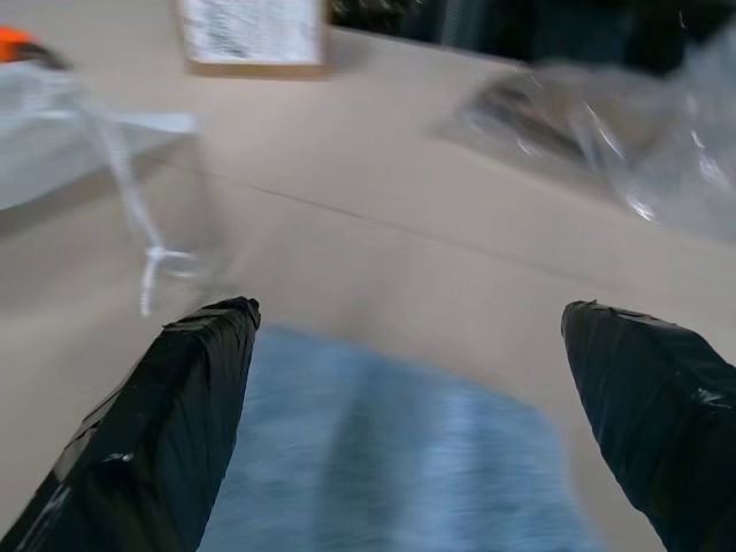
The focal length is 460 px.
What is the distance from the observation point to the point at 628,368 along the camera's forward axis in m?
0.08

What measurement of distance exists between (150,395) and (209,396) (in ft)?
0.04

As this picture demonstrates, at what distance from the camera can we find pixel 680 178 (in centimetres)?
36.0

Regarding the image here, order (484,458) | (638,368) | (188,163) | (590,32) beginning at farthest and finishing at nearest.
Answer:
(590,32) > (188,163) > (484,458) > (638,368)

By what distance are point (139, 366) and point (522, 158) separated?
1.282ft

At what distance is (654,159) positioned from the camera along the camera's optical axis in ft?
1.18

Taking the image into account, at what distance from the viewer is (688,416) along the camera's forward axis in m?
0.06

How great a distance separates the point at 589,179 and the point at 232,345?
14.02 inches

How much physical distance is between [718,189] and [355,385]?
13.96 inches

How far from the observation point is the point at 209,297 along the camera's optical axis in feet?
0.78

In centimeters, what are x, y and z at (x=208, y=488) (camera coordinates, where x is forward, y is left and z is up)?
(7.2, 2.5, -3.4)

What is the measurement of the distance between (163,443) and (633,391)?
7.2 centimetres

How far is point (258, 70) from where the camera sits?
46.1 cm

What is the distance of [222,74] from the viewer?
45.9 cm

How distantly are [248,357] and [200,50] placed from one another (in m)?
0.44

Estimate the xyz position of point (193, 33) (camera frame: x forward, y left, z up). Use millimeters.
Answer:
(429, 163, 232)

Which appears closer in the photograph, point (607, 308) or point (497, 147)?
point (607, 308)

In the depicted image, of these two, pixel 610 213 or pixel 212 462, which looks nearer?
pixel 212 462

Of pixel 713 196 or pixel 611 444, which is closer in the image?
pixel 611 444

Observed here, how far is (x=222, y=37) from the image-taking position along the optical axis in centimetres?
43.4

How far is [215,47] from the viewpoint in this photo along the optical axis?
438mm

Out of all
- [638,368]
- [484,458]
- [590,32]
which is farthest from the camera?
[590,32]

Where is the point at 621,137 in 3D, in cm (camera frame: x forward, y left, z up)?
(35.5, -20.2, 10.9)
